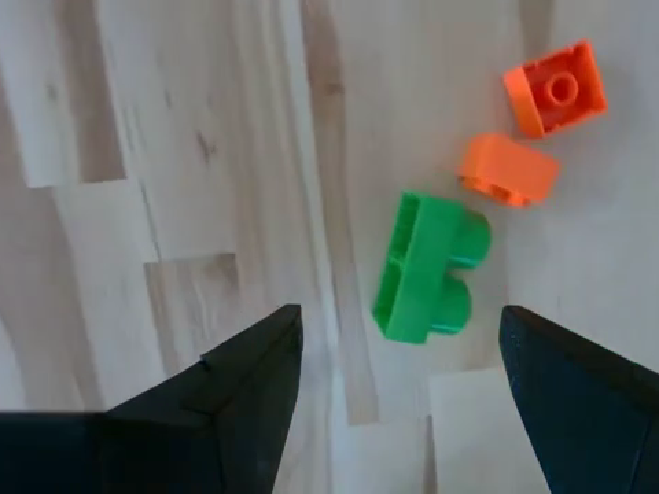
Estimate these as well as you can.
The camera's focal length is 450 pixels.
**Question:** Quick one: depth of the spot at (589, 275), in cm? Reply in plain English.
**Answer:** The spot at (589, 275) lies at roughly 21.7 centimetres from the camera.

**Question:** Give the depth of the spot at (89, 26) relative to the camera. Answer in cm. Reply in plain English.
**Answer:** The depth of the spot at (89, 26) is 20.4 centimetres.

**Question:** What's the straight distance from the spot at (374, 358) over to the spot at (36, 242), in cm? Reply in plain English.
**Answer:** As the crow flies, the spot at (374, 358) to the spot at (36, 242) is 17.0 centimetres.

